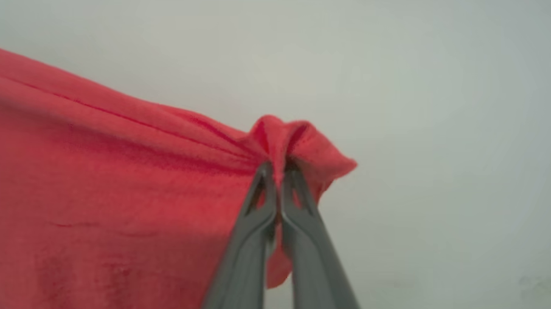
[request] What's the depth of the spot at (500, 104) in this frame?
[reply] 0.290 meters.
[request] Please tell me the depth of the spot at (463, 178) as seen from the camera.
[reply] 0.324 meters.
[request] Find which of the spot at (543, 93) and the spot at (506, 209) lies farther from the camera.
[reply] The spot at (506, 209).
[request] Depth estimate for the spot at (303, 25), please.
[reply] 0.306 meters.
